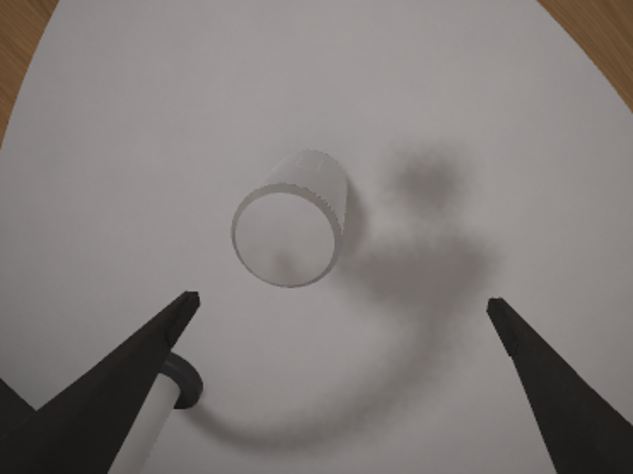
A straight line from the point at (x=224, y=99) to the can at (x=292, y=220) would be 6 in long.
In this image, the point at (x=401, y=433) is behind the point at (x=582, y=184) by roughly 6 in.
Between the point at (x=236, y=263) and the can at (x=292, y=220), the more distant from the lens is the point at (x=236, y=263).
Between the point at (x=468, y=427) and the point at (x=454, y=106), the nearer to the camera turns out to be the point at (x=454, y=106).
